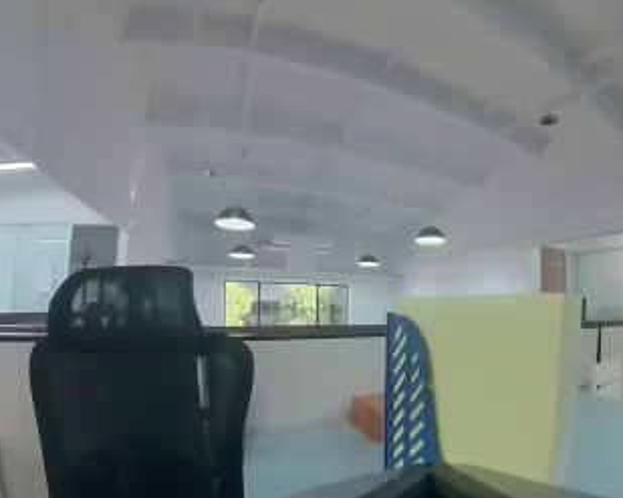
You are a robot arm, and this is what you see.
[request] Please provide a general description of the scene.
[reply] The photo shows a bright indoor office space with a high white ceiling and several hanging dome lamps. A black chair stands in front of a low partition, with a blue slotted piece and a pale yellow block-like object nearby. Greenery is visible through a window in the background.
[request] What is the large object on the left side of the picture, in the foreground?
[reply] It is a black office chair with a headrest.
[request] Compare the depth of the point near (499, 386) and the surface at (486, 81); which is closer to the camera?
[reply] the point near (499, 386)
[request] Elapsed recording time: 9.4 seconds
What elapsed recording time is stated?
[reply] 9.4 seconds.
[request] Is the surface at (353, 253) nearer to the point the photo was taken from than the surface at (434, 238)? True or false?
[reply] false
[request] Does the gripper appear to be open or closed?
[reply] It appears to be closed.
